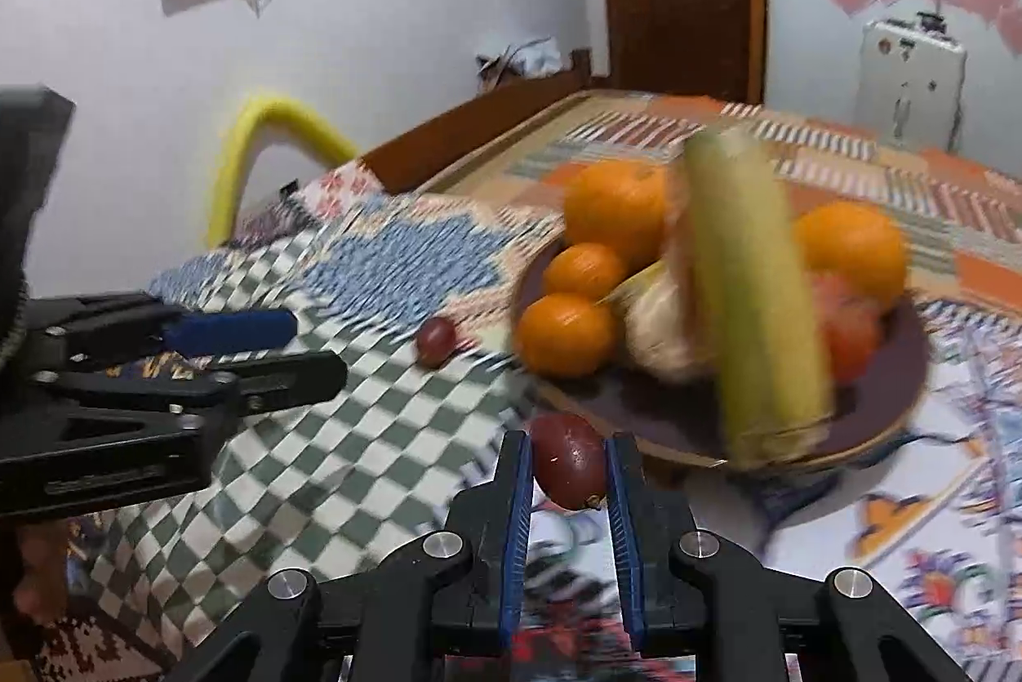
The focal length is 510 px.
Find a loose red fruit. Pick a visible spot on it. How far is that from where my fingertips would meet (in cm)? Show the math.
Where the fingertips would meet: at (566, 467), depth ≈ 12.9 cm
Loose red fruit: at (435, 339), depth ≈ 23.0 cm
Forward = object depth − fingertip depth = 23.0 − 12.9 = 10.1 cm
Right of the fingertips ≈ -6.0 cm
Down from the fingertips ≈ -3.1 cm
Distance = √(forward² + right² + down²) = √(10.1² + (-6.0)² + (-3.1)²) = 12.1 cm
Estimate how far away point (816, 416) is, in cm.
12.9
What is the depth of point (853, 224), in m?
0.194
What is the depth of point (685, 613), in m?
0.064
